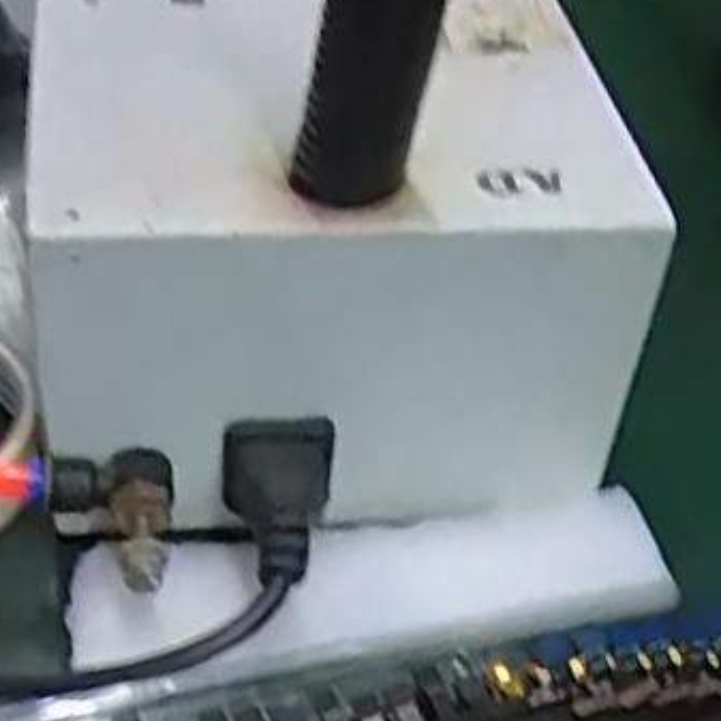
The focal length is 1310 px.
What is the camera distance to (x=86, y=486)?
33.0cm

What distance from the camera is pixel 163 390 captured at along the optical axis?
0.320 m

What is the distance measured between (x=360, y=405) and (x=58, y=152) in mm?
96

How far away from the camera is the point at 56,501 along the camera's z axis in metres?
0.330

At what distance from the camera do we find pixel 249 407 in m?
0.329

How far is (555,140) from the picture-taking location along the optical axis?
0.322 metres

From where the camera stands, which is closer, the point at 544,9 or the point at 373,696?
the point at 373,696

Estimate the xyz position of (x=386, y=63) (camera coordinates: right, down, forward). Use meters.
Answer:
(0.005, -0.063, 0.283)

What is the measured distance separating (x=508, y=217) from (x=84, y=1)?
0.129 meters

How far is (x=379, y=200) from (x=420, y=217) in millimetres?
10

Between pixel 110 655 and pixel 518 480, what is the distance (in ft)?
0.388

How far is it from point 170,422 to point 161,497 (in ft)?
0.062

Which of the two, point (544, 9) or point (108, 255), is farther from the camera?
point (544, 9)

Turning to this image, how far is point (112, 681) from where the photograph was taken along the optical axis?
0.302m

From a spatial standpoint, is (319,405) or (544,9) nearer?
(319,405)

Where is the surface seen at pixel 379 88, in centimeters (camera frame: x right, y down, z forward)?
(0.4, -5.8, 28.7)

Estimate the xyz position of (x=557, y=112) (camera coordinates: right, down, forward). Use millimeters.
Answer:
(48, -61, 328)

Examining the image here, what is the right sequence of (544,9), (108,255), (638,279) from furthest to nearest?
(544,9), (638,279), (108,255)

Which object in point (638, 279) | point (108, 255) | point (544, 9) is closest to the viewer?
point (108, 255)

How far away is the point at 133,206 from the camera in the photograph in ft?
0.996

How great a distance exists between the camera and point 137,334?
306 millimetres

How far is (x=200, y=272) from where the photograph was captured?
0.295 meters

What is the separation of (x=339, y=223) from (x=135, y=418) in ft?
0.245
